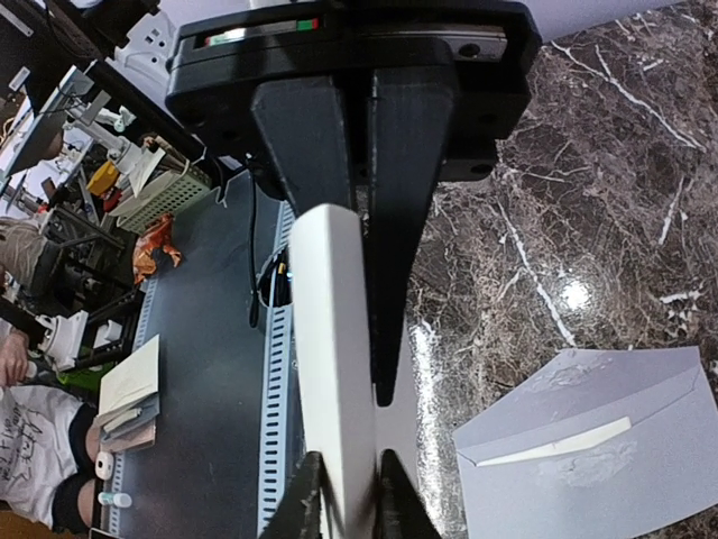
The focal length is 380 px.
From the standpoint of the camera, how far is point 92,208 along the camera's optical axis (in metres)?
2.91

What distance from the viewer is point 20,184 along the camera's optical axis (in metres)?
2.32

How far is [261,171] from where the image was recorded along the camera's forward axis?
42.5 centimetres

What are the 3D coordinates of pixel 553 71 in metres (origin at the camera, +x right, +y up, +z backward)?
(0.277, 0.269, -0.421)

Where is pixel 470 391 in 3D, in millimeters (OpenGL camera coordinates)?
(106, -105, -313)

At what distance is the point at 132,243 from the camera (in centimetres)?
302.6

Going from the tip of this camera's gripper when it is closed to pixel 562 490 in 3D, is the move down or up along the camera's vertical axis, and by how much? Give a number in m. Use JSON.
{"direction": "down", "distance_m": 0.115}

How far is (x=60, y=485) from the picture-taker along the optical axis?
24.78 inches

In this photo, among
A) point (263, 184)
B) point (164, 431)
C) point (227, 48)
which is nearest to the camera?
point (227, 48)

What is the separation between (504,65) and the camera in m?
0.09

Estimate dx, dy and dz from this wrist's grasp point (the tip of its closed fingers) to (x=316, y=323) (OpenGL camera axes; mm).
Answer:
(-6, 42, 20)

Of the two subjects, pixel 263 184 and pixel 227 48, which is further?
pixel 263 184

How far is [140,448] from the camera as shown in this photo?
0.52m

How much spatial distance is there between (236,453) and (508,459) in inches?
12.20

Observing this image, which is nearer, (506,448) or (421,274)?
(506,448)

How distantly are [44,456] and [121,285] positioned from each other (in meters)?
2.13

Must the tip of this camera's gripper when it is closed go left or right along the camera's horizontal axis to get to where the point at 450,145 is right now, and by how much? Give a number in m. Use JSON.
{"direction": "right", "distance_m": 0.034}

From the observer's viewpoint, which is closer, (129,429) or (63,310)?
(129,429)

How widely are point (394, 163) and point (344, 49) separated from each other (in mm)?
30

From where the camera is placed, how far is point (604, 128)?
1.134ft

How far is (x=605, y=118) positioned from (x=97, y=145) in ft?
12.72

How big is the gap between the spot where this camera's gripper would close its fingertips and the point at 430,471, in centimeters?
24.6

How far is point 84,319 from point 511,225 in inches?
38.07

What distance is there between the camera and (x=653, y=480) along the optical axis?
193 mm

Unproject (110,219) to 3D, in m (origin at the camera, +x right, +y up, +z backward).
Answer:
(-2.279, 0.489, -3.184)

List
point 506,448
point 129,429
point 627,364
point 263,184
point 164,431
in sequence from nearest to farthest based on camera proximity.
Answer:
point 627,364 → point 506,448 → point 263,184 → point 164,431 → point 129,429

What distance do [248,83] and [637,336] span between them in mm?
325
